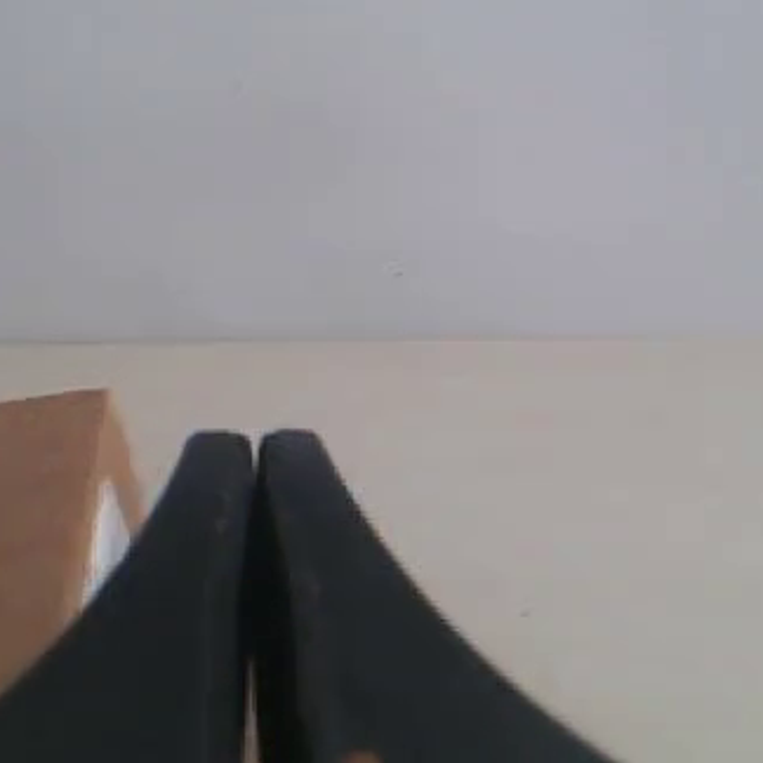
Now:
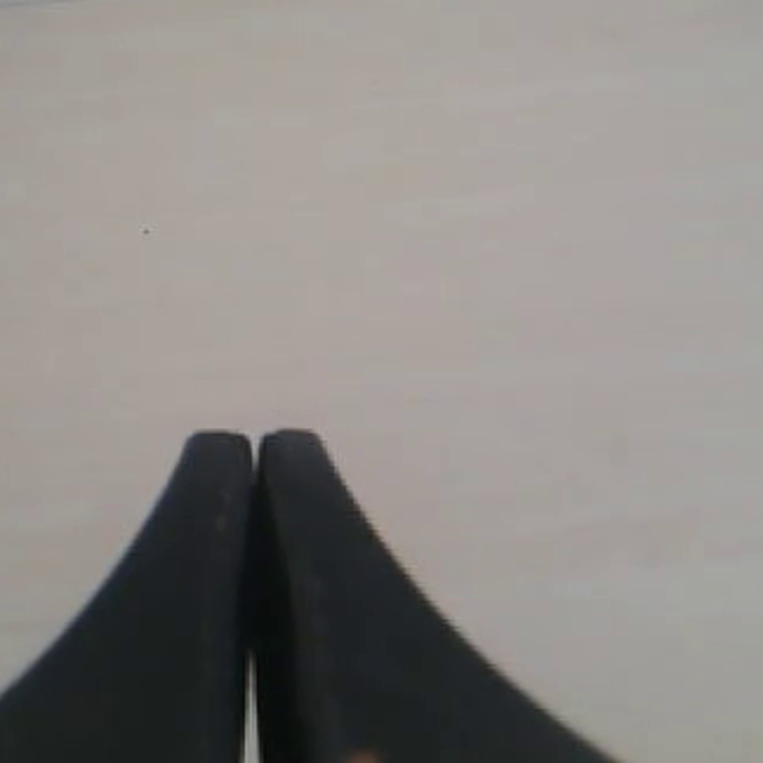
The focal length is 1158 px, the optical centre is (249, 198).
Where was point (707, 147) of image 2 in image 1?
out of view
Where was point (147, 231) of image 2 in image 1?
[527, 617]
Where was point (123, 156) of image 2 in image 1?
[505, 525]
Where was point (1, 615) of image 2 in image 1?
out of view
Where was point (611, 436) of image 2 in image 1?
out of view
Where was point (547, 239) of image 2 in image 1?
out of view
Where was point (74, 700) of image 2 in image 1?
on the gripper
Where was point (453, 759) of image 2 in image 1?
on the gripper
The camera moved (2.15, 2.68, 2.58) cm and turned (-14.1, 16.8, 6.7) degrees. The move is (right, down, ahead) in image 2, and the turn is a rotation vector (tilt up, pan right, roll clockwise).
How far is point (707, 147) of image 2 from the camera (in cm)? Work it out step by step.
Match in image 1: out of view, so can't triangulate
Depth by eye ≈ 48.1 cm
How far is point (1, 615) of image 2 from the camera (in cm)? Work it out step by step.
Match in image 1: out of view, so can't triangulate
Depth by eye ≈ 32.5 cm
